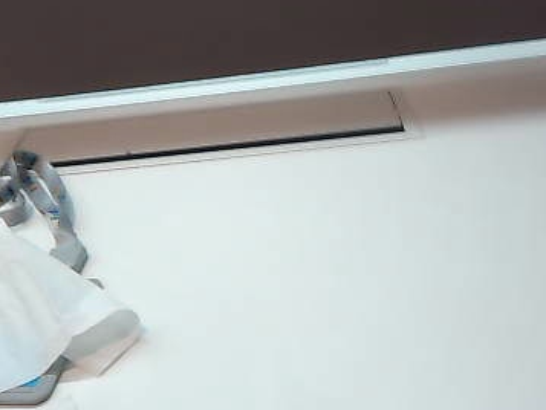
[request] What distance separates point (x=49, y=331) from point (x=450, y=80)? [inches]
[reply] 19 inches
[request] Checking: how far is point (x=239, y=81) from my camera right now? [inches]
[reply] 29 inches
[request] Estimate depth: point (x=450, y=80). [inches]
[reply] 28 inches
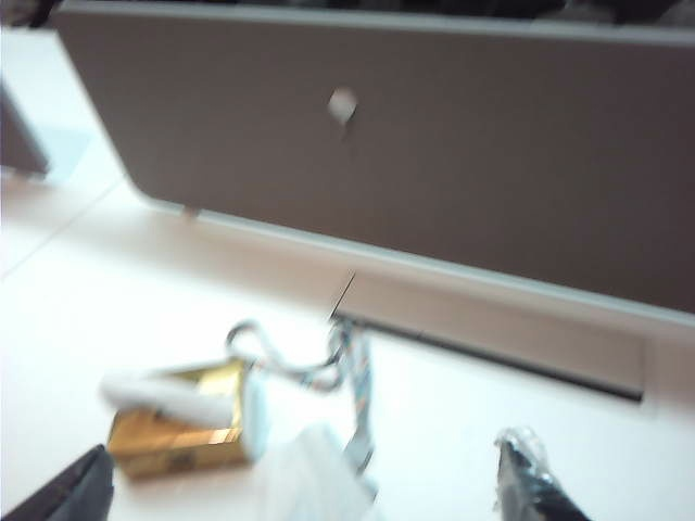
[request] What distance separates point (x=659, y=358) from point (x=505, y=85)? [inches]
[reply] 14 inches
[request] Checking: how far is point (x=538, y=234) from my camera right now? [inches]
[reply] 23 inches
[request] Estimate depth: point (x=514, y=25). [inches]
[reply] 18 inches
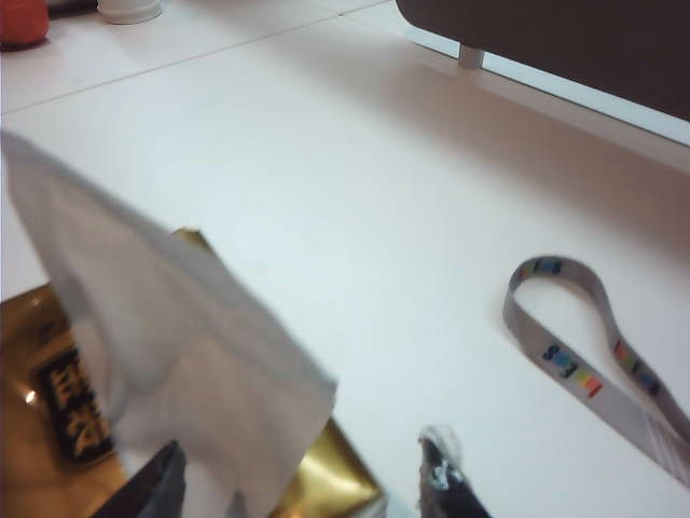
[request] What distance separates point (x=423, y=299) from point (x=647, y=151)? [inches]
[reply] 9 inches
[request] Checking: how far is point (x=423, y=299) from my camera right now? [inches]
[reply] 10 inches
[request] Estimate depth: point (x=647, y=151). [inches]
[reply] 14 inches
